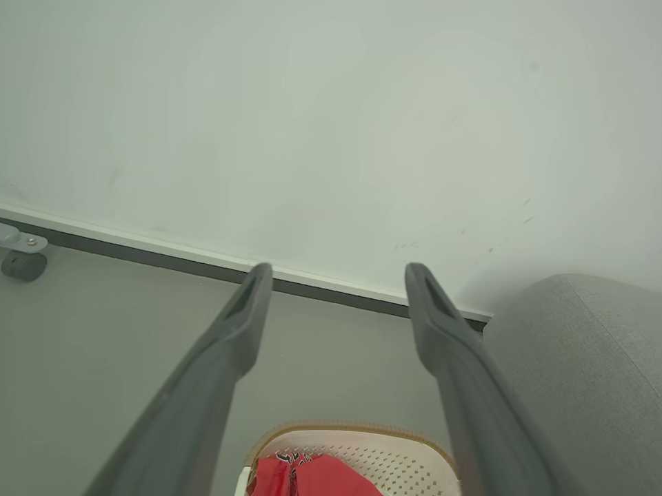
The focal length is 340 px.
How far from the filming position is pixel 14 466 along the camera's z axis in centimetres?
38.2

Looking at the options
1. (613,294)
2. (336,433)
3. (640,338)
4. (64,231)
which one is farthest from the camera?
(64,231)

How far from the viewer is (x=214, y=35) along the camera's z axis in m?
0.471

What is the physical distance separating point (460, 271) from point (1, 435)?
818 mm

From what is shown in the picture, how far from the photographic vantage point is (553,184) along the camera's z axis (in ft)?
2.048

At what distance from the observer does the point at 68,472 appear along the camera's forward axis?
0.398 meters

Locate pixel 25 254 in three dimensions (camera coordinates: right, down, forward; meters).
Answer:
(-0.515, 0.011, 0.552)

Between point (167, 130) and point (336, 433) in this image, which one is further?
point (167, 130)

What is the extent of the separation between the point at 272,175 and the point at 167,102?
0.629 ft

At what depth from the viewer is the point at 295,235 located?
66.7 cm

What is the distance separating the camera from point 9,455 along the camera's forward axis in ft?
1.272

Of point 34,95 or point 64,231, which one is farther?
point 64,231

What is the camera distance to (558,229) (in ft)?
2.248

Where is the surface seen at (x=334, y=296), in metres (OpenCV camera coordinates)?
(0.010, 0.113, 0.767)

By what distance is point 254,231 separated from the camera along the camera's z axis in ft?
2.159

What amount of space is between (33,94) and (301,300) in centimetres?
58.3

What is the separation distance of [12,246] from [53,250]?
0.093 m

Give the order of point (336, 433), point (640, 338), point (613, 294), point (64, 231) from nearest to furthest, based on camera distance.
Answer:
point (336, 433)
point (640, 338)
point (613, 294)
point (64, 231)

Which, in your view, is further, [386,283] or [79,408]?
[386,283]

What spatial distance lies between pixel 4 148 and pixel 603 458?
1.028 metres

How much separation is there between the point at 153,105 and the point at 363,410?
0.624 m

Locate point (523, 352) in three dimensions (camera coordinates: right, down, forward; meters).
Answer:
(0.348, 0.189, 0.580)

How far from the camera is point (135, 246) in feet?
2.145
